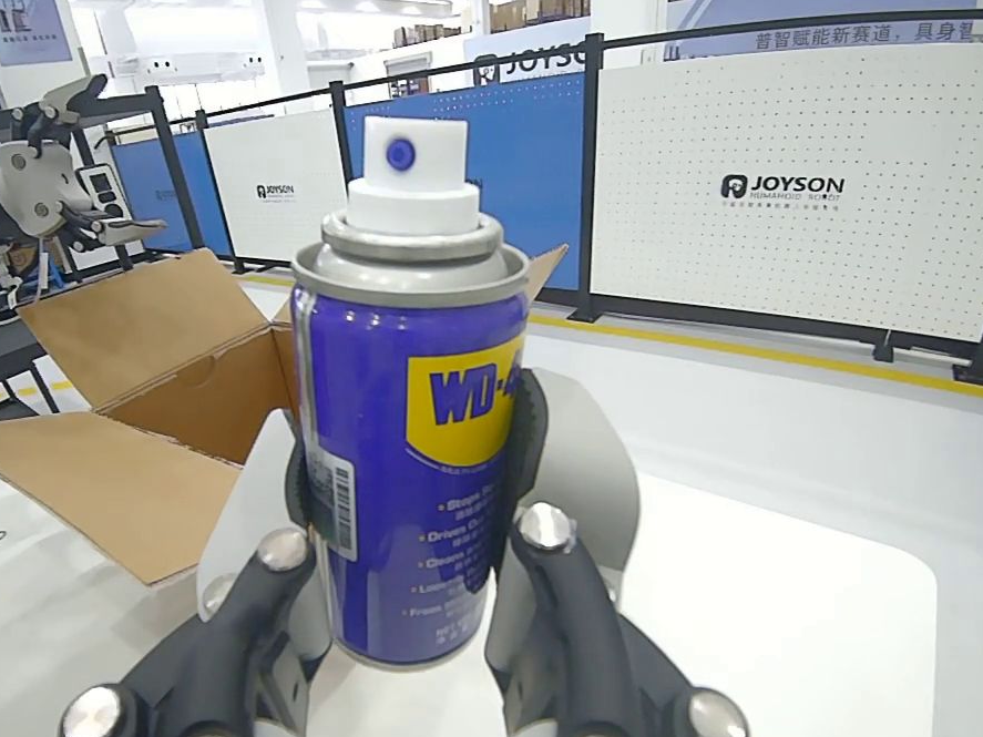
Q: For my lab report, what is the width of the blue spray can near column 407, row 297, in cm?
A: About 3.8cm
